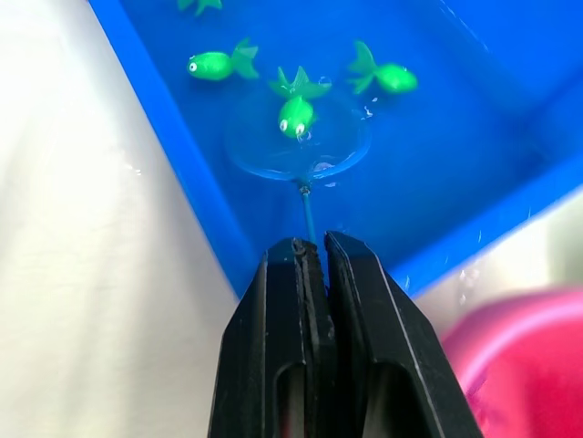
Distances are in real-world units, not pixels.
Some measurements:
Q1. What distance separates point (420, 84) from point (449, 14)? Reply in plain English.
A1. About 63 mm.

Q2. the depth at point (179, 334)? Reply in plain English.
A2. It's roughly 166 mm from the lens.

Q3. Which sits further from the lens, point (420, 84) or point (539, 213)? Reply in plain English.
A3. Point (420, 84) is further away.

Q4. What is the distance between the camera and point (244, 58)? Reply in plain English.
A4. Around 181 mm.

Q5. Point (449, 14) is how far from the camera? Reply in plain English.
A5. It's 213 mm away.

